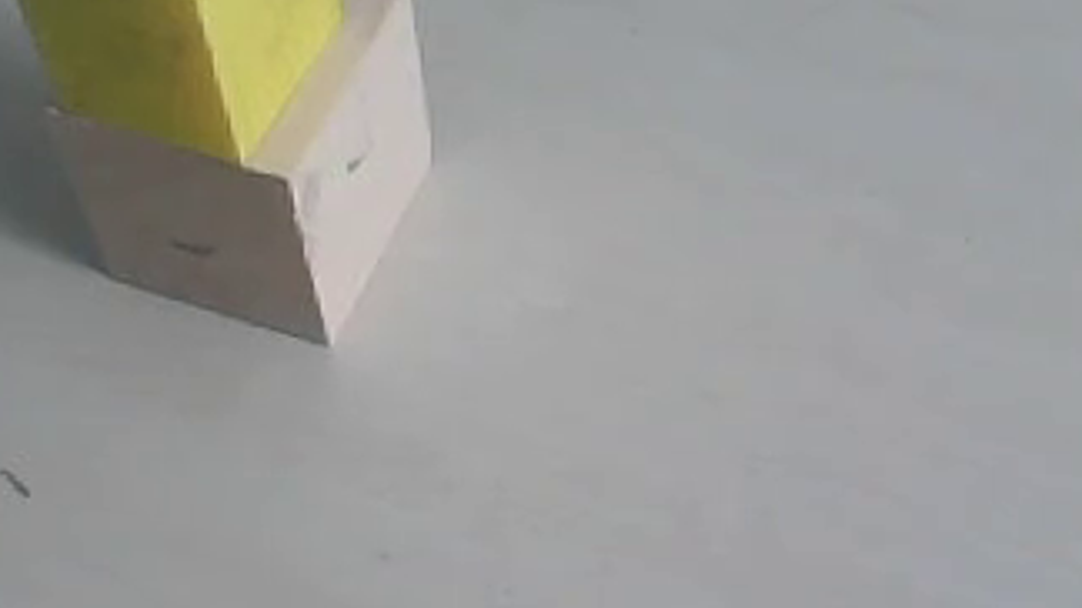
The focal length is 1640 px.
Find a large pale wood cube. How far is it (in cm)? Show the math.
Pixel: (268, 242)
Opposite edges: (109, 266), (426, 116)
Span in pixels = √((426 − 109)² + (266 − 116)²) = 351 px
Real span ≈ 11.1 cm
Distance = focal length × real span / span in pixels = 1640 × 11.1 / 351 = 51.9 cm
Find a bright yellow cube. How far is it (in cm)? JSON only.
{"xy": [195, 61], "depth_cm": 41.8}
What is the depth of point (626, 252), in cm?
51.6
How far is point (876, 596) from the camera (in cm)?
44.3
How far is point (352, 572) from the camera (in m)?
0.468
